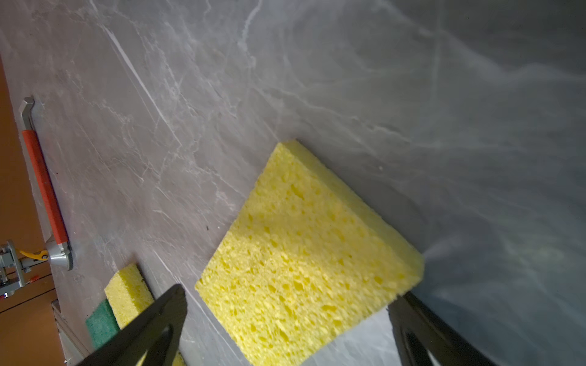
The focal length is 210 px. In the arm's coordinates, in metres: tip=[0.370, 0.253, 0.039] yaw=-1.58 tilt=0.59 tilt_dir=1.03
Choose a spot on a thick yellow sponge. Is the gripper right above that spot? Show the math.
Thick yellow sponge: pixel (310, 264)
Where the gripper would land: (297, 283)
Gap right in the picture ≈ 0.007 m
Gap up in the picture ≈ 0.012 m
Picture right, in the arm's axes = (cos(yaw), sin(yaw)) = (cos(-1.58), sin(-1.58)) = (-0.009, -1.000)
Picture up, in the arm's axes = (-sin(yaw), cos(yaw)) = (1.000, -0.009)
Move = gap right * picture right + gap up * picture up = 0.007 * (-0.009, -1.000) + 0.012 * (1.000, -0.009) = (0.012, -0.007) m
Goal = tip + move = (0.370, 0.253) + (0.012, -0.007) = (0.382, 0.246) m
Length of the move = sqrt(0.012^2 + (-0.007)^2) = 0.014 m
Lined up (within 0.02 m)? 0.014 < 0.02, so yes
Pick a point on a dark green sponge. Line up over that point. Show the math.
Dark green sponge: pixel (100, 323)
Where the gripper would land: (297, 283)
Gap right in the picture ≈ -0.286 m
Gap up in the picture ≈ -0.156 m
Picture right, in the arm's axes = (cos(yaw), sin(yaw)) = (cos(-1.58), sin(-1.58)) = (-0.009, -1.000)
Picture up, in the arm's axes = (-sin(yaw), cos(yaw)) = (1.000, -0.009)
Move = gap right * picture right + gap up * picture up = -0.286 * (-0.009, -1.000) + (-0.156) * (1.000, -0.009) = (-0.153, 0.287) m
Goal = tip + move = (0.370, 0.253) + (-0.153, 0.287) = (0.217, 0.540) m
Length of the move = sqrt((-0.153)^2 + 0.287^2) = 0.325 m
Lined up already (within 0.02 m)? 0.325 >= 0.02, so no
